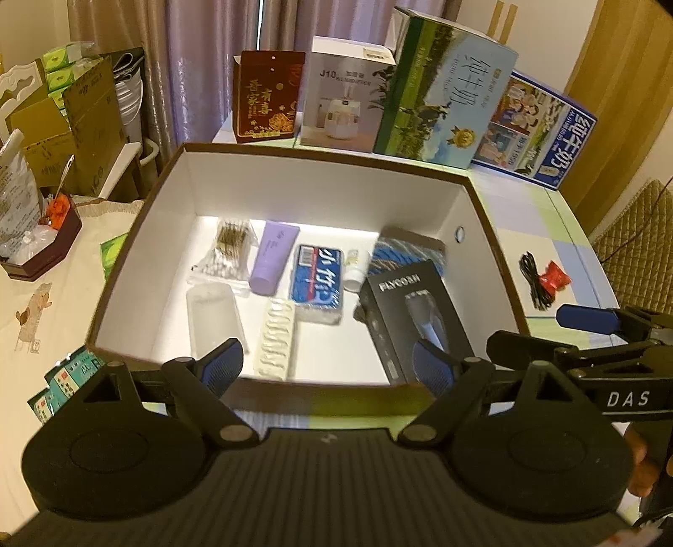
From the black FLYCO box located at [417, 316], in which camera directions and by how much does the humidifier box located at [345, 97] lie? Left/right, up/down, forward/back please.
Left: 5.8 cm, up: 32.2 cm and forward: 16.6 cm.
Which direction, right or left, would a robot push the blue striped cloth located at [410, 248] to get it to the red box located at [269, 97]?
Left.
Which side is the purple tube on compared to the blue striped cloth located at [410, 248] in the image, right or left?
Left.
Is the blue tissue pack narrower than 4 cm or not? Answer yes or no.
No.
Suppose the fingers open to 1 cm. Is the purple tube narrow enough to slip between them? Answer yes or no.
No.
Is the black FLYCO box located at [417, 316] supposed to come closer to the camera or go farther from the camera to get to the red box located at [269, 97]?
Farther.
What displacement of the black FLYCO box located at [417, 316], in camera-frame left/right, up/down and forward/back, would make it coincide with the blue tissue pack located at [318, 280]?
Left: 9.5 cm, up: 3.3 cm and forward: 3.9 cm.
